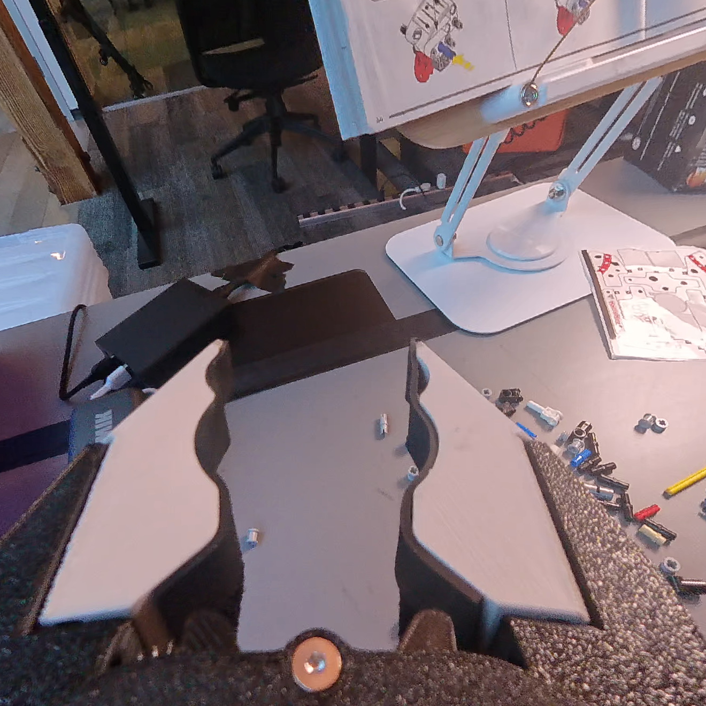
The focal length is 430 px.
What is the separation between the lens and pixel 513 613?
0.060 m

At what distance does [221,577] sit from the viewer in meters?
0.066

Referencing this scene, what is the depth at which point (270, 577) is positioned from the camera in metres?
0.238

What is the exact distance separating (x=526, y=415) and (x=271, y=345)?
0.685 feet

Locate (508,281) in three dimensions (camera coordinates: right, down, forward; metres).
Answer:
(0.137, -0.060, 0.401)

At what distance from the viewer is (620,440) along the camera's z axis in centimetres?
28.7

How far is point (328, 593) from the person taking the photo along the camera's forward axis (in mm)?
230

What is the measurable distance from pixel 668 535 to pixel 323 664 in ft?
0.876

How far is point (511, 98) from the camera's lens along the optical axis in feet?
0.843

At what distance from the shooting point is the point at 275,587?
23.4 cm

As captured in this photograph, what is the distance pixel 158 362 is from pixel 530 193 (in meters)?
0.423

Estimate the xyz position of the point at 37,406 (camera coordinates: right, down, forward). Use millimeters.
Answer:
(-265, 46, 342)

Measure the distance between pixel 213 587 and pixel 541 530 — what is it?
0.056m

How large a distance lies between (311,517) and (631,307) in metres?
0.302

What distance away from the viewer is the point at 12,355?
387 mm

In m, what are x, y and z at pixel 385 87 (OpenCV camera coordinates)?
(0.015, -0.130, 0.230)

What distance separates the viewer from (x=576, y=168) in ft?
1.438

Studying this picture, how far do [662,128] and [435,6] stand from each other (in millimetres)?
375
